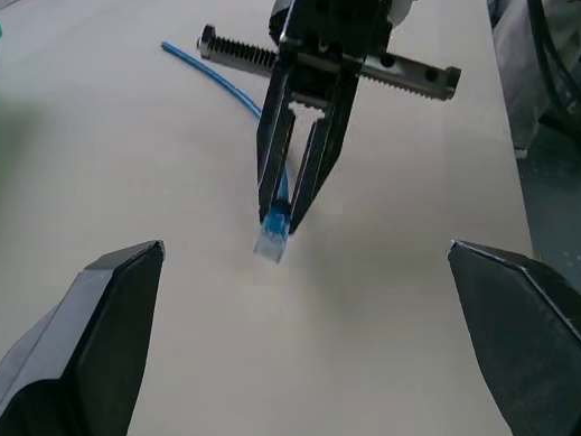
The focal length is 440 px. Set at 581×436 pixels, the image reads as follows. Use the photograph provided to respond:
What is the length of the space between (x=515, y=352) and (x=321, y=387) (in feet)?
0.309

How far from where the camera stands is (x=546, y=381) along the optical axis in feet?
0.228

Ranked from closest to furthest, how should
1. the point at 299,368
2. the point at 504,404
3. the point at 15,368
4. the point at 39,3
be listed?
the point at 15,368 < the point at 504,404 < the point at 299,368 < the point at 39,3

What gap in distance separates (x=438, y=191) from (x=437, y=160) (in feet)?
0.102

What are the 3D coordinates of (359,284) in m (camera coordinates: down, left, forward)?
(0.029, -0.031, 0.196)

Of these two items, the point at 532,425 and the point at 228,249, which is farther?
the point at 228,249

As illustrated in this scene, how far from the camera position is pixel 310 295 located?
0.615ft

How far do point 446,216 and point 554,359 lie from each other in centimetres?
18.0

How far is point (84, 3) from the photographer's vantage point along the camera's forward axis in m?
0.348

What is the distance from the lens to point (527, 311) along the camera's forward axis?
0.075m

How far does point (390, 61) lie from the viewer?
0.651 ft

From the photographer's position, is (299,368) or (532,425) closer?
(532,425)

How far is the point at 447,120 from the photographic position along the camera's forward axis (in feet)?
1.038

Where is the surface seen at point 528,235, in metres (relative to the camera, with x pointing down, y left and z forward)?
(0.010, -0.129, 0.243)

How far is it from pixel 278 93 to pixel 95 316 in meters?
0.148

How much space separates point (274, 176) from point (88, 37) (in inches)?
8.41

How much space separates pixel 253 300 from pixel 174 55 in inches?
8.44

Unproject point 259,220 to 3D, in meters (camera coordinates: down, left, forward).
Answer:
(0.001, 0.015, 0.211)

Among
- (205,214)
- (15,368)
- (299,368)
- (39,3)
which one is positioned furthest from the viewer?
(39,3)

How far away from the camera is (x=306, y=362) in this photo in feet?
0.543

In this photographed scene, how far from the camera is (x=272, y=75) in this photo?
19.4 centimetres

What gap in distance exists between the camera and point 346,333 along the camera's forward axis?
0.584 ft

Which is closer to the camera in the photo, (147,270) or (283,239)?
(147,270)
